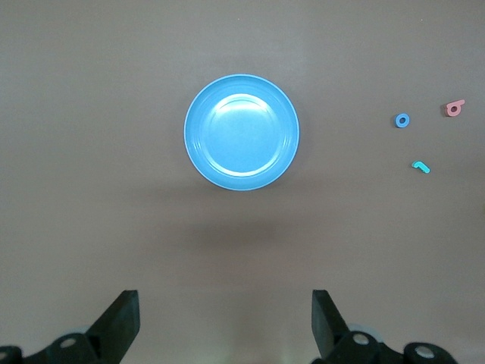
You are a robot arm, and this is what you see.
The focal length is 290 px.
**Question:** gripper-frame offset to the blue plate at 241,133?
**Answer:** right by 0.3 centimetres, then up by 12.3 centimetres, then forward by 36.9 centimetres

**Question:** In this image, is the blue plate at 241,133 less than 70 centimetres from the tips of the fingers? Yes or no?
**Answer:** yes

